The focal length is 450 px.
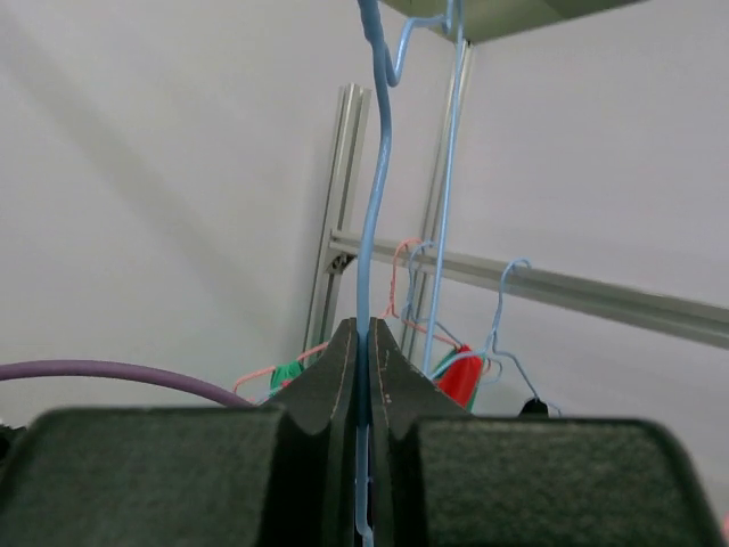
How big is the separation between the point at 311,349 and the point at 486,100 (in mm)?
635

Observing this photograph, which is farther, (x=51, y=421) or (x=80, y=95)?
(x=80, y=95)

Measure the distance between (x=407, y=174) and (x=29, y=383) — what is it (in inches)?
28.52

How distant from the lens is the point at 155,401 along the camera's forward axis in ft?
2.287

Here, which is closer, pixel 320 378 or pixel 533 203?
pixel 320 378

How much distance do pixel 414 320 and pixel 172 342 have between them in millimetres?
512

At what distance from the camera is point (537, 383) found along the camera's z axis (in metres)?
0.772

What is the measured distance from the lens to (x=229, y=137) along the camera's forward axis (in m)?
0.689

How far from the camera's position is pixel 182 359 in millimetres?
710

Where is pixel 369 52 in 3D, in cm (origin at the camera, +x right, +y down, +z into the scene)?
(0.7, -41.2, 80.5)

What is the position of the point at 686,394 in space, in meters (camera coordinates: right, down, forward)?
(0.437, 0.158, 0.600)

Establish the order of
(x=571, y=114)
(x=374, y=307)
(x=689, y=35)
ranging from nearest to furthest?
(x=689, y=35) < (x=571, y=114) < (x=374, y=307)

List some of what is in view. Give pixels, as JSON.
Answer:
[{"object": "hanger", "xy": [370, 204]}]

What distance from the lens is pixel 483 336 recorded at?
865mm

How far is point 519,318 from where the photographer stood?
80.4 centimetres

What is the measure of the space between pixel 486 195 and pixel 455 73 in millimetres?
271

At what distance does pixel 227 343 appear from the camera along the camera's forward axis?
2.454 ft

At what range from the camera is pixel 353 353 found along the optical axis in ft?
0.373
